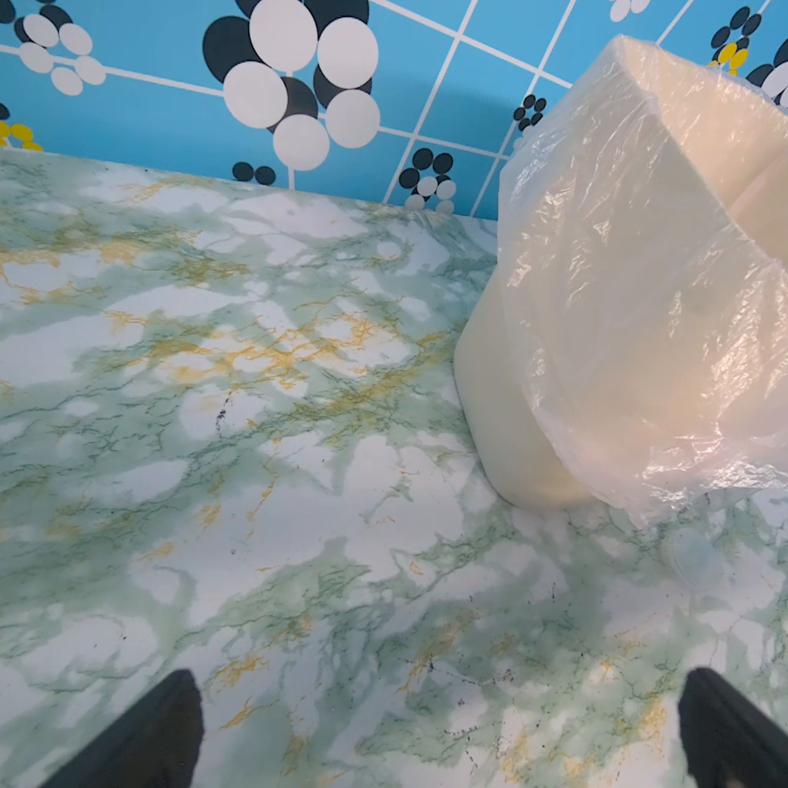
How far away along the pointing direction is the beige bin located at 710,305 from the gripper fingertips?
155 mm
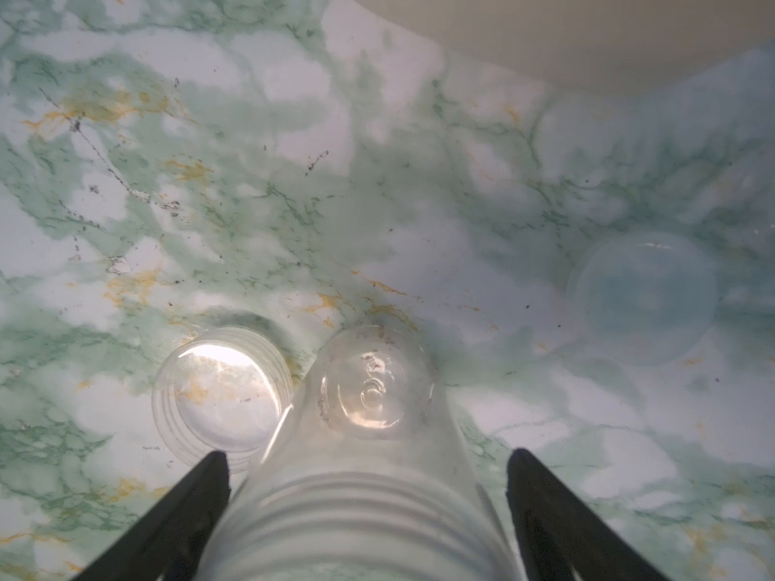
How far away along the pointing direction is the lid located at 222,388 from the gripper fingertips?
67 mm
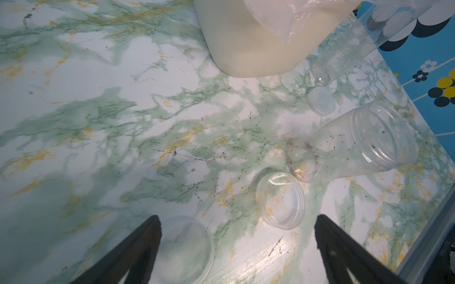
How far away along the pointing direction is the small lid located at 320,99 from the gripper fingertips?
238 mm
